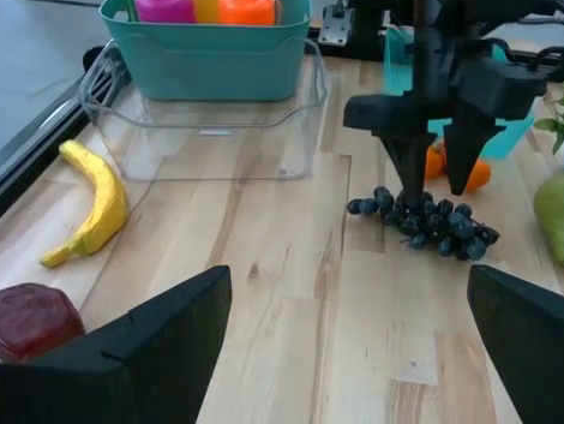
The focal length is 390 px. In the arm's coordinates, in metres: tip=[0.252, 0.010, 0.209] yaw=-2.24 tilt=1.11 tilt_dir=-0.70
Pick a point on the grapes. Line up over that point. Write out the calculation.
Grapes: pixel (427, 219)
Spot straight below the gripper: below the image
Error right in the image ≈ 0.114 m
Error up in the image ≈ 0.205 m
Image right, in the arm's axes = (cos(yaw), sin(yaw)) = (cos(-2.24), sin(-2.24)) = (-0.620, -0.784)
Image up, in the arm's axes = (-sin(yaw), cos(yaw)) = (0.784, -0.620)
Move = error right · image right + error up · image up = 0.114 · (-0.620, -0.784) + 0.205 · (0.784, -0.620) = (0.090, -0.216) m
Target = tip + move = (0.252, 0.010) + (0.090, -0.216) = (0.342, -0.206) m
Length of the move = √(0.090² + (-0.216)²) = 0.234 m
Lined up already (within 0.02 m)? 0.234 ≥ 0.02, so no
